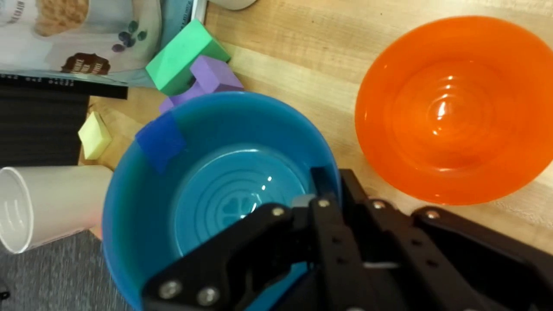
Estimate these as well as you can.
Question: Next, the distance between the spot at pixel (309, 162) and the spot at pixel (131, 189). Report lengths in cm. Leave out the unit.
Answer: 10.2

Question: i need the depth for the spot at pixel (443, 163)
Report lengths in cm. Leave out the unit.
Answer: 25.3

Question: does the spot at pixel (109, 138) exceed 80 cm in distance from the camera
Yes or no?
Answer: No

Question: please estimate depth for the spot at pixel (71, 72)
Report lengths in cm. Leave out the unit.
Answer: 30.8

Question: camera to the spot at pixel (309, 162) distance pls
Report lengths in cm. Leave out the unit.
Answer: 18.2

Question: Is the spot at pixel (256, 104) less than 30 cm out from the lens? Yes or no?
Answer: Yes

